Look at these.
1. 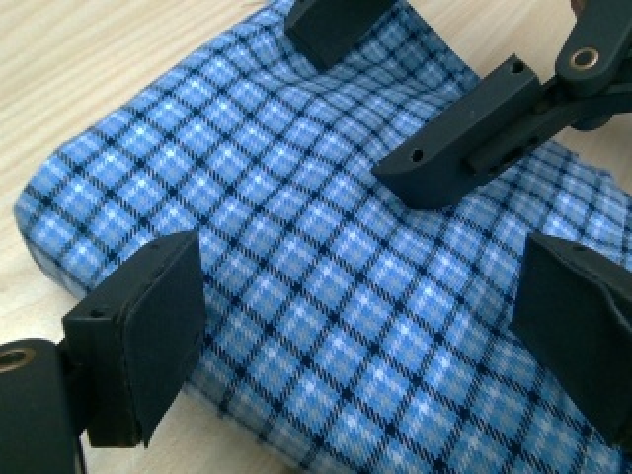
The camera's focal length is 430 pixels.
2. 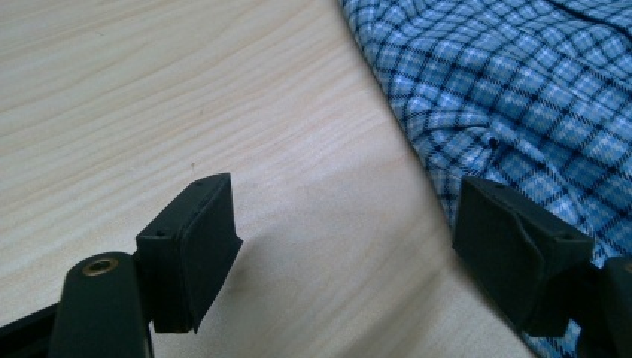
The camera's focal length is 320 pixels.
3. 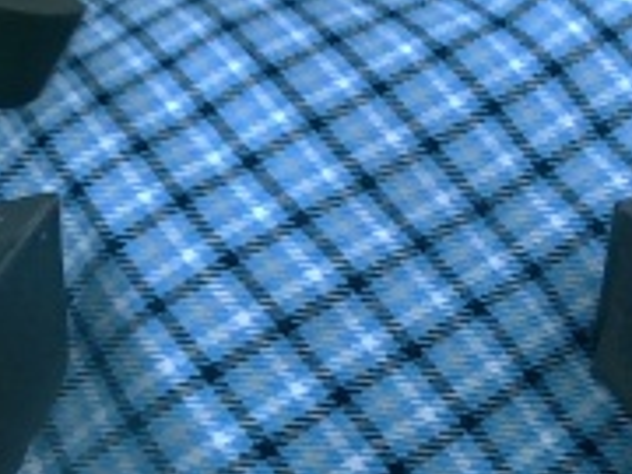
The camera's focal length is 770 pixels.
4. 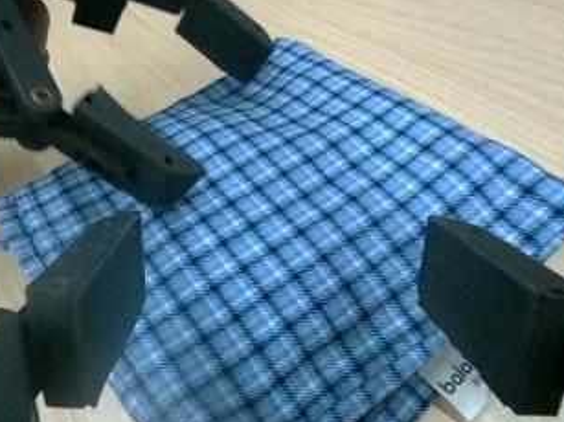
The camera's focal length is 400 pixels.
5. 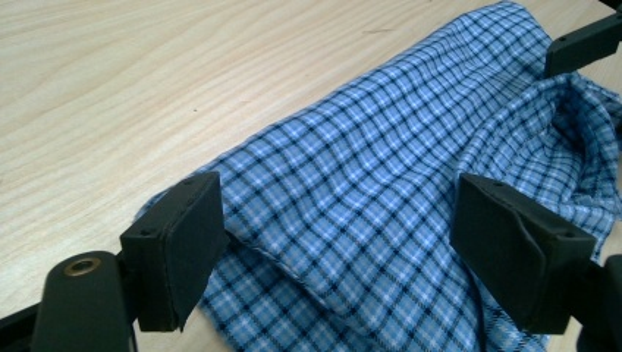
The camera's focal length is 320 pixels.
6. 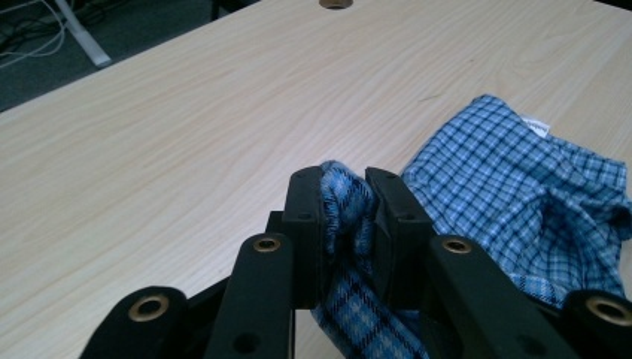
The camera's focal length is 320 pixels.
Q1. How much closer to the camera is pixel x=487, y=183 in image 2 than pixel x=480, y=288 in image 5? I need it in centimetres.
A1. 4.8 cm

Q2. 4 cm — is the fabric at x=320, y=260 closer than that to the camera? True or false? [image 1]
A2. False

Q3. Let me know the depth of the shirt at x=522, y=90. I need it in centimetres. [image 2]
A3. 12.0 cm

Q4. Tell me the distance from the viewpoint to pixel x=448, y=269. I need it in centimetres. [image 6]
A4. 6.3 cm

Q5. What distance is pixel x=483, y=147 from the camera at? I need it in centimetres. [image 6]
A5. 25.3 cm

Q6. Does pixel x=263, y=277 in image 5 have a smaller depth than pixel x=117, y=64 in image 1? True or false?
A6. True

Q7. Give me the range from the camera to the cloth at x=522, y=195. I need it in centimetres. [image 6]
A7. 22.9 cm

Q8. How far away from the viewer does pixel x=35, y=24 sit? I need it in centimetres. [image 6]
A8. 173.9 cm

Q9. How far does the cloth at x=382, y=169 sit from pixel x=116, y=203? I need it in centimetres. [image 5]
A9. 12.0 cm

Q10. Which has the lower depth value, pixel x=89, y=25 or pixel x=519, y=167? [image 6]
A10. Pixel x=519, y=167

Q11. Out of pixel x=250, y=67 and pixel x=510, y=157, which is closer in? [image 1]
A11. Pixel x=510, y=157

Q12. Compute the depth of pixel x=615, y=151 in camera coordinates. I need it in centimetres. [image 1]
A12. 19.2 cm

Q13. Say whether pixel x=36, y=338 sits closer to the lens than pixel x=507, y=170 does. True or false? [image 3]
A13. True

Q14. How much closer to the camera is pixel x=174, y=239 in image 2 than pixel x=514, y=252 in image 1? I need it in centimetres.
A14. 4.6 cm

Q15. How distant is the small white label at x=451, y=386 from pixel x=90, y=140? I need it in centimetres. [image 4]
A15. 13.6 cm

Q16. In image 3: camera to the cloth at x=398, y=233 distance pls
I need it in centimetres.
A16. 9.9 cm

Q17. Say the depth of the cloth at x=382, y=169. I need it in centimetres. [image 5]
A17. 15.5 cm

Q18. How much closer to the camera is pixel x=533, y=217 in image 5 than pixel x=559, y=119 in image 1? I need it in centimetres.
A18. 2.4 cm

